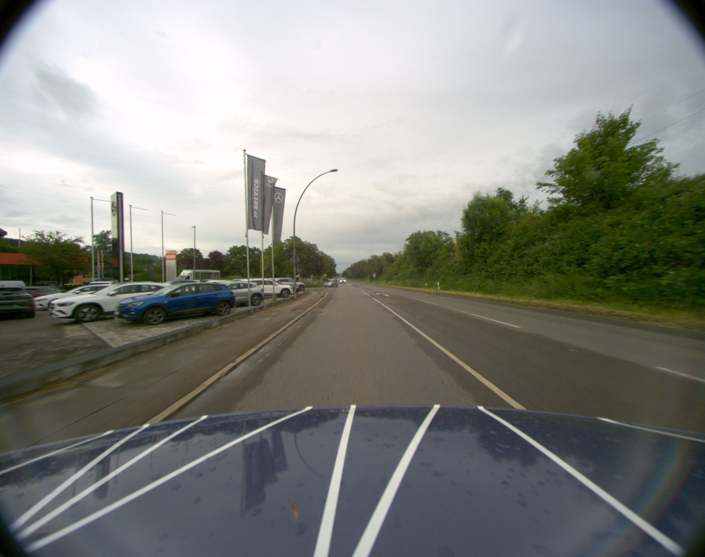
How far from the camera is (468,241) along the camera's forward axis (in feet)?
80.2

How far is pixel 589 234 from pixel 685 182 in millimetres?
3457

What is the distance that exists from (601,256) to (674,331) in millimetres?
6619

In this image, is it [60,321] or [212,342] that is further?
[60,321]

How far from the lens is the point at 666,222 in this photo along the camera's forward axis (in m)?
9.58

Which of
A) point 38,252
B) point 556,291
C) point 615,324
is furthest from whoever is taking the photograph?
point 38,252

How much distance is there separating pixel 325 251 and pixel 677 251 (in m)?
46.9

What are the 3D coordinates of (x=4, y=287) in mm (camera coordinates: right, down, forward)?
(-32162, 569, 22811)

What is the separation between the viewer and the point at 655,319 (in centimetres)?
720

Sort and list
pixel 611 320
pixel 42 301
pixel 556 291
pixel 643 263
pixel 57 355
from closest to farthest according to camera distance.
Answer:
pixel 57 355, pixel 611 320, pixel 643 263, pixel 556 291, pixel 42 301

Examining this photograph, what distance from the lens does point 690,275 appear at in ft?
25.2

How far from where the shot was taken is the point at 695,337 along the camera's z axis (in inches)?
228

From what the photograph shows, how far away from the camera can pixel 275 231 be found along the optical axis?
20.1 metres

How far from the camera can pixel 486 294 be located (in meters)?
18.2

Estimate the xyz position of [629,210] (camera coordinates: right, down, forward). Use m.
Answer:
(14.01, -3.60, 12.60)

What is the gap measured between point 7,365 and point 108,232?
7224 cm

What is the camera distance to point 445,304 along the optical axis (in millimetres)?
13482

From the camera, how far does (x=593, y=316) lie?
8.70m

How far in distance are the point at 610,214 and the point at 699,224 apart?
4.82 m

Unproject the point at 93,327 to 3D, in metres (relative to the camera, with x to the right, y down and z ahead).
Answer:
(-10.32, 1.82, 9.82)

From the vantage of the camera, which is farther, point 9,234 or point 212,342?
point 9,234

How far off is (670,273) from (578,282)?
4.05 m

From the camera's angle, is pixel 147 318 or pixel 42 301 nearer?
pixel 147 318
